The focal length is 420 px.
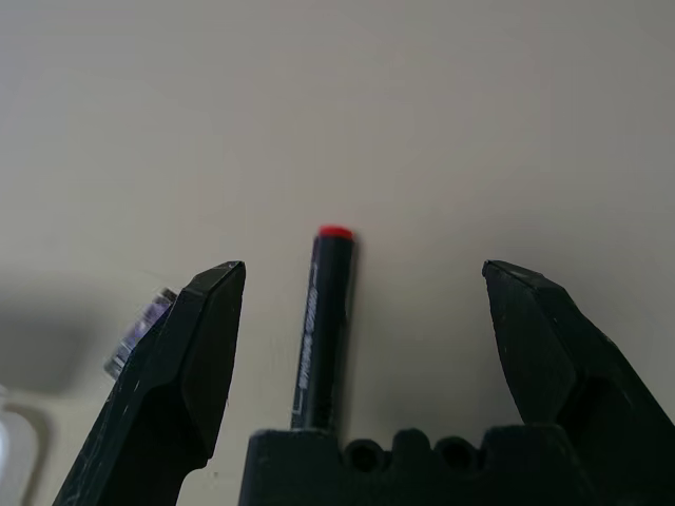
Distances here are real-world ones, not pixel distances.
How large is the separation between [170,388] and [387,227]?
136 mm

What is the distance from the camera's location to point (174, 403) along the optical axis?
74 mm

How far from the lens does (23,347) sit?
197 mm

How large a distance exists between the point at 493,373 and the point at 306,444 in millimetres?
126

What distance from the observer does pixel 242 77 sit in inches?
9.18

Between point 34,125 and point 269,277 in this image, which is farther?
point 34,125

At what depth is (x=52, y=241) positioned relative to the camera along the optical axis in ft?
0.701

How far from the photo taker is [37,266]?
21.0 centimetres

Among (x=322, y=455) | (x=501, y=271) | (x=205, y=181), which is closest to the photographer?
(x=322, y=455)

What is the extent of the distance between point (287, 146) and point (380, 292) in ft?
0.297

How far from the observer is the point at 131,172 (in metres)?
0.221

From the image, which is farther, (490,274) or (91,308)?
(91,308)

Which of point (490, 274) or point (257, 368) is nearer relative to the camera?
point (490, 274)

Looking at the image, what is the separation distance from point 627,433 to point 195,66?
0.256 m

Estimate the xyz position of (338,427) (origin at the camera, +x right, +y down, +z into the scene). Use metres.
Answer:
(0.003, 0.069, 0.163)

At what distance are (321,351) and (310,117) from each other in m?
0.123

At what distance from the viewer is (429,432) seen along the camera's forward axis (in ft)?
0.529

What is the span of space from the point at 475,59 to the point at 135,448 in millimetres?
228

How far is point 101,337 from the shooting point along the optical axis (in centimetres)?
19.3

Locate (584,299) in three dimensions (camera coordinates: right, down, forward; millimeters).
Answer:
(105, 20, 170)

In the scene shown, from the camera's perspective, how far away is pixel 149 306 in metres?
0.194

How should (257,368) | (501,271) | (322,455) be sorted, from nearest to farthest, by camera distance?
(322,455) → (501,271) → (257,368)

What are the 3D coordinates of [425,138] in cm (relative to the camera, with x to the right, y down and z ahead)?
(4.7, -5.6, 20.5)
